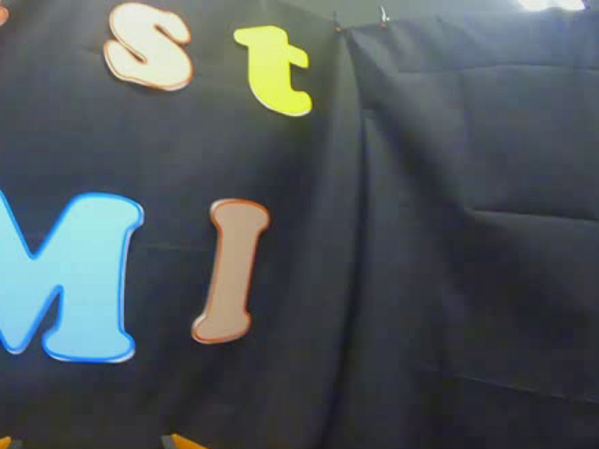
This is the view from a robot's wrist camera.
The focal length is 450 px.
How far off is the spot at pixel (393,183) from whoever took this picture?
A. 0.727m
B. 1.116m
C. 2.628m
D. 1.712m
B. 1.116m
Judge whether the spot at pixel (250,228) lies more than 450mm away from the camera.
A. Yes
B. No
A. Yes
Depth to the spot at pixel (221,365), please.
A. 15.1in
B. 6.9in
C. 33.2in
C. 33.2in
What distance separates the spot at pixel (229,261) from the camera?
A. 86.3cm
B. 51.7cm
A. 86.3cm
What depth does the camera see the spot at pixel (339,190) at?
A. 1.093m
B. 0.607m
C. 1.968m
A. 1.093m
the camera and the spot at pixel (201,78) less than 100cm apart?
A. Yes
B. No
A. Yes
